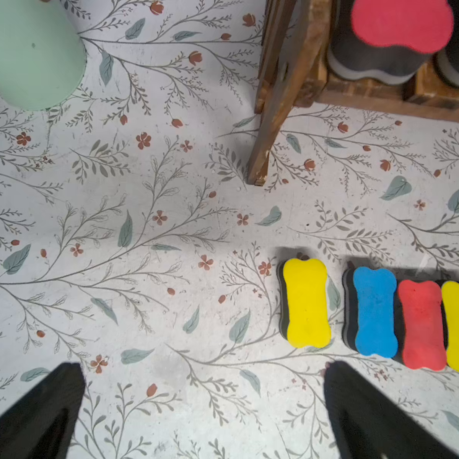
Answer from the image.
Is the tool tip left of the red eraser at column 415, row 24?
yes
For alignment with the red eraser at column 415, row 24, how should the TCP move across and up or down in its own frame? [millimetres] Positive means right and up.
(80, 108)
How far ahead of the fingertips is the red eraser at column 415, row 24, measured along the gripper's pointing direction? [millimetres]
55
